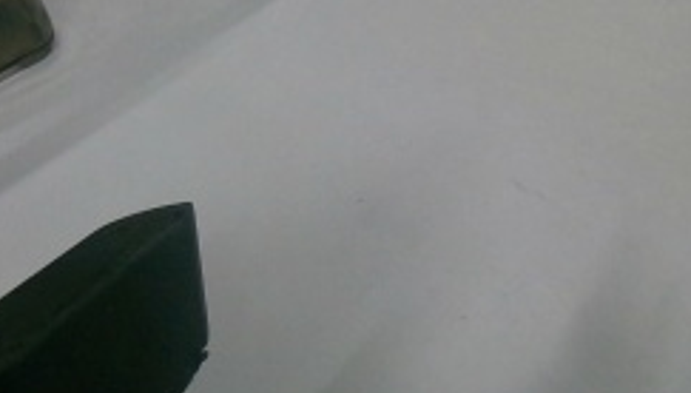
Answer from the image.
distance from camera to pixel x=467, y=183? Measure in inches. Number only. 6.4
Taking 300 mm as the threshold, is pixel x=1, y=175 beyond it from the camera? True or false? False
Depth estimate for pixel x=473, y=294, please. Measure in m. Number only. 0.144
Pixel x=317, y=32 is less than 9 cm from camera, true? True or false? False
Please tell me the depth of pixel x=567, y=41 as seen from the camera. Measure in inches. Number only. 7.8
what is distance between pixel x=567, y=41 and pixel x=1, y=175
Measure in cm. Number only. 16.7
